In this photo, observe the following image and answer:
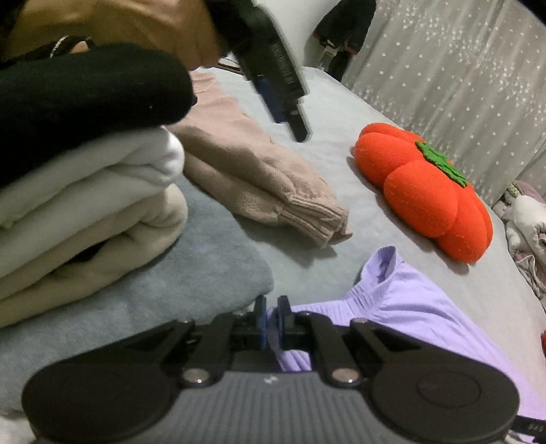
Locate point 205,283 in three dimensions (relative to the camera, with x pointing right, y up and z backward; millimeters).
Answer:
(-36, -24, -134)

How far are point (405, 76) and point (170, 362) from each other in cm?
254.7

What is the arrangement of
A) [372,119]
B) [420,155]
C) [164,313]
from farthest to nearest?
[372,119]
[420,155]
[164,313]

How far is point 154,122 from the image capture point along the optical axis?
0.08 m

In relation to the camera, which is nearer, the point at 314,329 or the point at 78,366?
the point at 78,366

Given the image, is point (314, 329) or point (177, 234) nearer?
point (314, 329)

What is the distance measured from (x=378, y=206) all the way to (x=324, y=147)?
0.17 m

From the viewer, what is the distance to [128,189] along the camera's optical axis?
0.09 m

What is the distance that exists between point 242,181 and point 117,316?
0.524 ft

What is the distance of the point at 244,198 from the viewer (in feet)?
0.74

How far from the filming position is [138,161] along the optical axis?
0.09 m

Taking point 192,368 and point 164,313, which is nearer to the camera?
point 192,368

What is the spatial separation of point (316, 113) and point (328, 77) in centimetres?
100.5

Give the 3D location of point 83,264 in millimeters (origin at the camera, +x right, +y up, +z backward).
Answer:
(-96, -13, -104)

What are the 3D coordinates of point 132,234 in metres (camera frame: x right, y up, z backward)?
(-0.074, 0.003, -0.122)

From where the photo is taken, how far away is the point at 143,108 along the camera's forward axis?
0.223ft

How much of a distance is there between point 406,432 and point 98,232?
0.13m

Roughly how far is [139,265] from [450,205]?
0.43 meters

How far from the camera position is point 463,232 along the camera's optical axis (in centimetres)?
34.1

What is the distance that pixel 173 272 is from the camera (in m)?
0.13

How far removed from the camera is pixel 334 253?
275 mm

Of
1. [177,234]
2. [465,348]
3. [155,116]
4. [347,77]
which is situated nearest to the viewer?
[155,116]

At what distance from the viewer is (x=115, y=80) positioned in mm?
56
